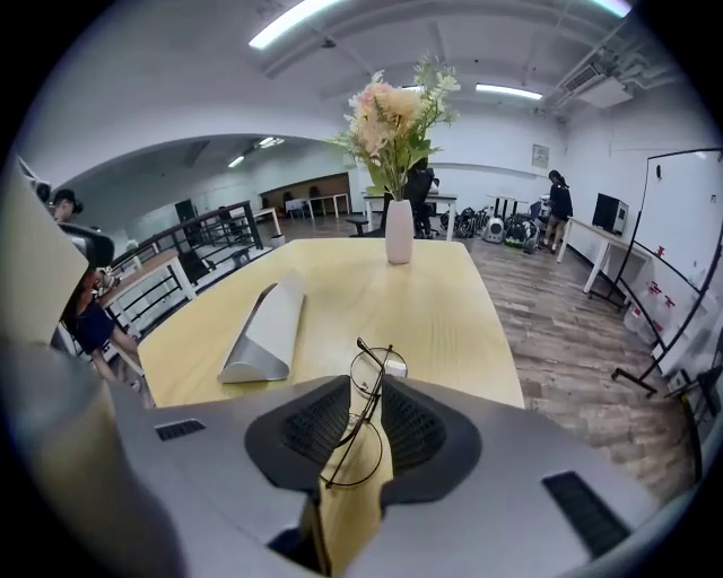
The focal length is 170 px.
* **distance camera to the spot at pixel column 522, row 265:** 185 cm
* **distance camera to the spot at pixel column 415, row 445:** 7 cm
* **camera-to-spot at pixel column 469, row 161 distance:** 323 cm
* **3D distance between the spot at pixel column 392, row 251 and the spot at pixel column 415, row 445:** 34 cm
* **the spot at pixel column 437, row 172 camera range:** 369 cm
